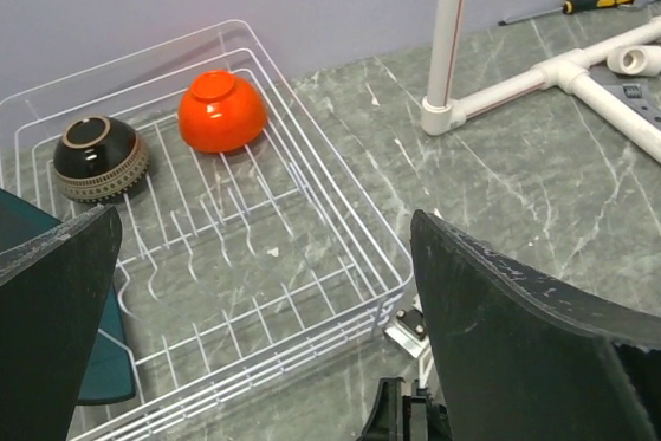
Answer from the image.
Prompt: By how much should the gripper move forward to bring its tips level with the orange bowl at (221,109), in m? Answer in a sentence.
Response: The approach depth from the fingertips to the orange bowl at (221,109) is about 0.334 meters.

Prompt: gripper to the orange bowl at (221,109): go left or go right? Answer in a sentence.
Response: Relative to the gripper, the orange bowl at (221,109) is on the left.

